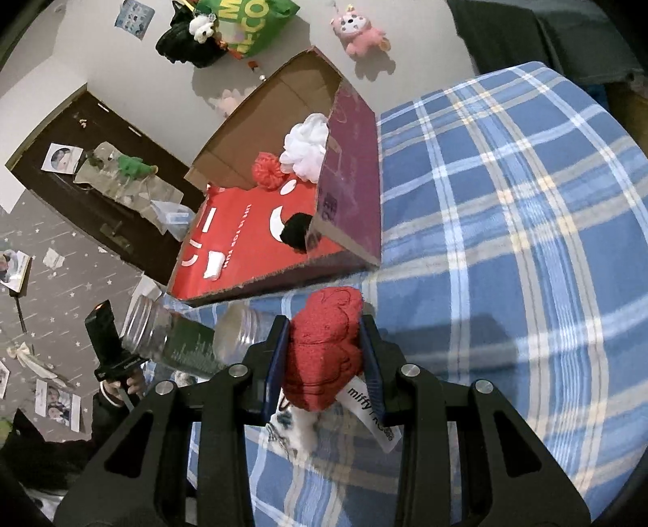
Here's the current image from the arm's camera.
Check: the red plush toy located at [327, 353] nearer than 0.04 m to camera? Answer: no
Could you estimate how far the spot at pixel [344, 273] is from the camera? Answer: 0.199 m
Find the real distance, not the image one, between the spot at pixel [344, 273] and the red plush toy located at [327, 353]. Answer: 0.107 m
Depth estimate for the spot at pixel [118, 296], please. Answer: 1.004 m
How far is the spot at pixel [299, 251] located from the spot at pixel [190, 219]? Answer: 1.344 m
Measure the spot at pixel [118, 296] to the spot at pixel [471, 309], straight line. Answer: 1.477 m
